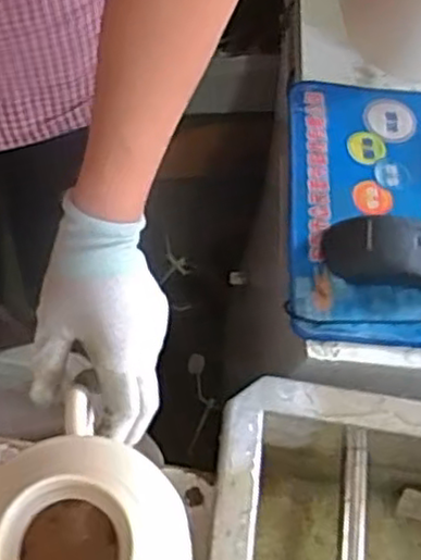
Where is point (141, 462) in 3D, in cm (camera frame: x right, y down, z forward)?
(-4.2, 10.9, 46.4)

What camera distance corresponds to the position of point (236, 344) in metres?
1.240

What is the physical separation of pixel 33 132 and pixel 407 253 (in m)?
0.396

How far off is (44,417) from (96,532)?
221 mm

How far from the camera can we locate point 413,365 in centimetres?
61.0

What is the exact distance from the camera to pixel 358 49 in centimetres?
70.8

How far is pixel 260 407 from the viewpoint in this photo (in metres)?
0.557

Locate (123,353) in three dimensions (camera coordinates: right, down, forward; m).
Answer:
(-0.057, 0.047, 0.488)

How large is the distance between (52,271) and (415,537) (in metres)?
0.443

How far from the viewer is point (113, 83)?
450 mm

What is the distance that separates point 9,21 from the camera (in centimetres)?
61.2

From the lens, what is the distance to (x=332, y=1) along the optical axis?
0.762m

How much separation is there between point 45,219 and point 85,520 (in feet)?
2.112

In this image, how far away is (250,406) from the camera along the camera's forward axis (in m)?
0.555

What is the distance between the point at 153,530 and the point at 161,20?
11.72 inches

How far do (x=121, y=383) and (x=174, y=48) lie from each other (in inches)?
8.47

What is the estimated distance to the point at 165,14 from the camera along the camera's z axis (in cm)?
41.6

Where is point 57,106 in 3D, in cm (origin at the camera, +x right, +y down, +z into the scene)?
(-15.6, -17.7, 72.8)
